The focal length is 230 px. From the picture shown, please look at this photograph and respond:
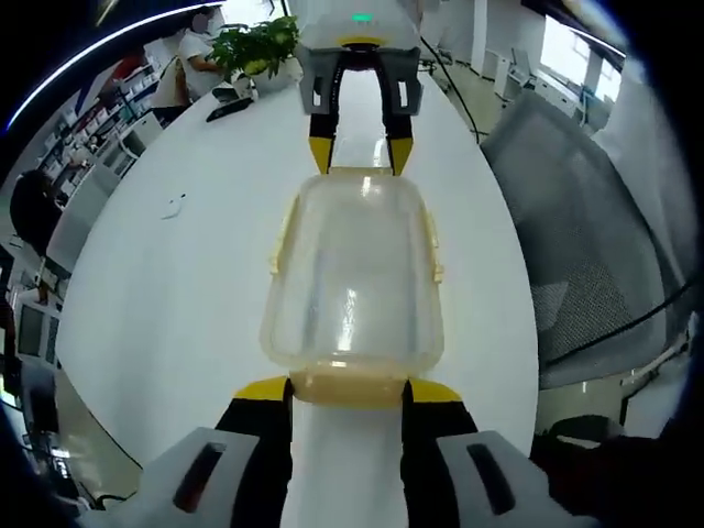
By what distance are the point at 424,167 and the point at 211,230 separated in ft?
1.135

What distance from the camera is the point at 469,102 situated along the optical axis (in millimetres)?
2076

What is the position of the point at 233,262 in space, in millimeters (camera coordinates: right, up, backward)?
(-149, 14, -281)

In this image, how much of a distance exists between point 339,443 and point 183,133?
974 mm

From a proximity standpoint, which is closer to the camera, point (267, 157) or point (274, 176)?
point (274, 176)

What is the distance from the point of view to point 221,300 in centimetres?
25.8

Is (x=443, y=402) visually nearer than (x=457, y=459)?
No

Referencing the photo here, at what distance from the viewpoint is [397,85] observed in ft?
0.462

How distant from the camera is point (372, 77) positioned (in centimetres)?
57.0

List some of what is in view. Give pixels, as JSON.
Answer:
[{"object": "shelves", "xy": [92, 105]}, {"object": "container", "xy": [353, 276]}]

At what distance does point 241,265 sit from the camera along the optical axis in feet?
0.910

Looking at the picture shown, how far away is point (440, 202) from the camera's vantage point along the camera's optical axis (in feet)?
0.960

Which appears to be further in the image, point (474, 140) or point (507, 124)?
point (474, 140)

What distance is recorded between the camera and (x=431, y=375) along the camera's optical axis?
20.1 centimetres

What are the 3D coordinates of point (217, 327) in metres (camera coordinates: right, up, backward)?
(-0.156, -0.065, -0.243)

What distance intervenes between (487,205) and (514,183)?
0.325 ft

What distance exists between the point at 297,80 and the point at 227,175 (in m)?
0.539

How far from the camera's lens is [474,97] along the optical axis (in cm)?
217.8
